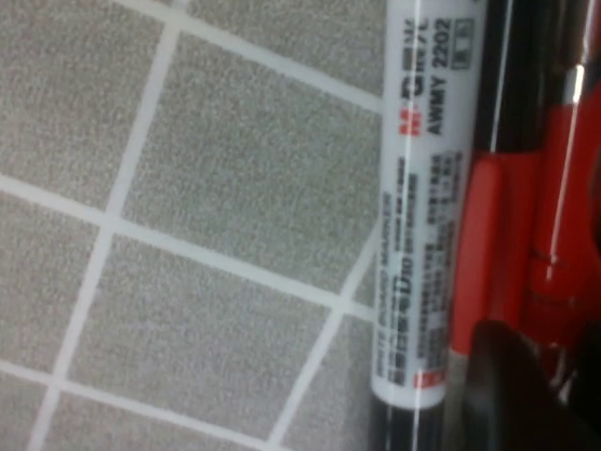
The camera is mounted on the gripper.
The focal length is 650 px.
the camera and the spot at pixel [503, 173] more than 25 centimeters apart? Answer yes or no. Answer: No
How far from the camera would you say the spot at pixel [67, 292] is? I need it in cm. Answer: About 13.2 centimeters
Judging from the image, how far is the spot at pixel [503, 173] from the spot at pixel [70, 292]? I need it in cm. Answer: About 8.6 centimeters
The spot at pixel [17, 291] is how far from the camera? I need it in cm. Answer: About 13.2 centimeters
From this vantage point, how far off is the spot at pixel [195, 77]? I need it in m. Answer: About 0.117 meters
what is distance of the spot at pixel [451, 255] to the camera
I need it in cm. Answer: About 11.3 centimeters
